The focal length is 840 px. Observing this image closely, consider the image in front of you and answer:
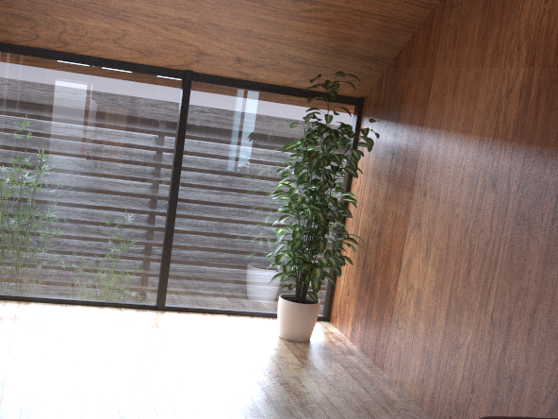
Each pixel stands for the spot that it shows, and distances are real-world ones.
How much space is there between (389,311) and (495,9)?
5.89 ft

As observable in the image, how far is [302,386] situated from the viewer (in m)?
4.40

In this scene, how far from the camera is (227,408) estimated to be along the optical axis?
13.0 ft

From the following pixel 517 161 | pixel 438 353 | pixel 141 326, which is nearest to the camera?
pixel 517 161

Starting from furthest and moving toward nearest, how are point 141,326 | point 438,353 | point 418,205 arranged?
1. point 141,326
2. point 418,205
3. point 438,353

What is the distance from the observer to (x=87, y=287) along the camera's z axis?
17.7ft

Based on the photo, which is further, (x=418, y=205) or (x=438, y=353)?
(x=418, y=205)

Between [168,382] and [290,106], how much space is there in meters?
2.15

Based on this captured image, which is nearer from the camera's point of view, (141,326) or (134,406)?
(134,406)

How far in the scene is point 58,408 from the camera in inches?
145

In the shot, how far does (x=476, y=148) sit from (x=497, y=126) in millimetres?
198

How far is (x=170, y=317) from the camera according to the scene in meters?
5.37

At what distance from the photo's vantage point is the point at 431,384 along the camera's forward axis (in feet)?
13.9

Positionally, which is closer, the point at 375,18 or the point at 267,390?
the point at 267,390

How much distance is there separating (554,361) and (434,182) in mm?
1443

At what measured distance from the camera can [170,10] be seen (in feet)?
15.5

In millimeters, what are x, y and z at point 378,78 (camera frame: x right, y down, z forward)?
(641, -837, 5402)

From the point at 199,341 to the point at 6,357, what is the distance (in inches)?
45.3

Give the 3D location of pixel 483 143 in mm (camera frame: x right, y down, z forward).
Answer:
(980, -314, 3999)

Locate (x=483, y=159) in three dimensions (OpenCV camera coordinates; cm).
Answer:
(98, -24, 398)

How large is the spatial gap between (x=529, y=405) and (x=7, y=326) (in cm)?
291

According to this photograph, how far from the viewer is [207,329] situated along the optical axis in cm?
521

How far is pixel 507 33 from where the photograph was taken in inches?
153
